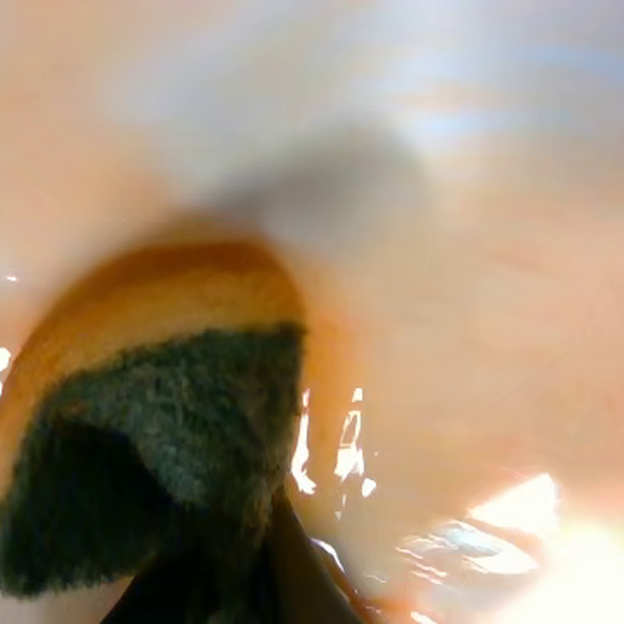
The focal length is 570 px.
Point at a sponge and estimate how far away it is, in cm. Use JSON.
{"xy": [143, 435], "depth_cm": 8.3}
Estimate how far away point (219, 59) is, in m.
0.074
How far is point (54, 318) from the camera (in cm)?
9.0
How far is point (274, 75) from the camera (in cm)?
7.2
